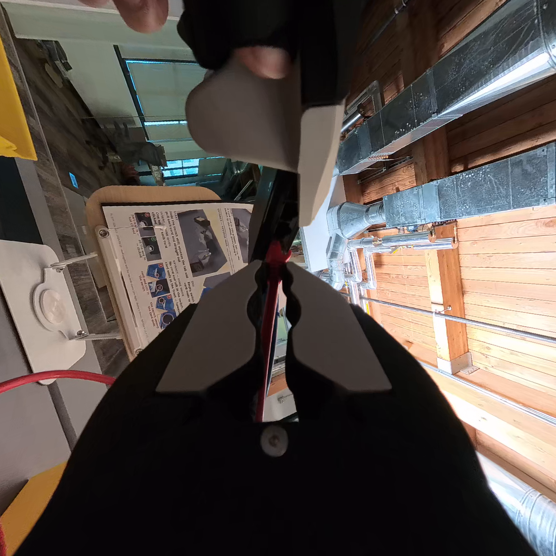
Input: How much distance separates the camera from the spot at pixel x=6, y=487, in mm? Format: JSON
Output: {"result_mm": 262}
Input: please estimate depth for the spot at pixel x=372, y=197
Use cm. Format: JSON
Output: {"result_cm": 319.7}
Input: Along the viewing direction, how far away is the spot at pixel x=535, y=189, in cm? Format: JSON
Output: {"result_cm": 130.6}
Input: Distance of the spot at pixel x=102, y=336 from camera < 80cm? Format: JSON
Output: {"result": true}
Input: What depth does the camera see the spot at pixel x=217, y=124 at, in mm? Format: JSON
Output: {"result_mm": 90}
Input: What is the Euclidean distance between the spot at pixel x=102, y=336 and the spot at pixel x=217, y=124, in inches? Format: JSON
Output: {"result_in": 18.8}
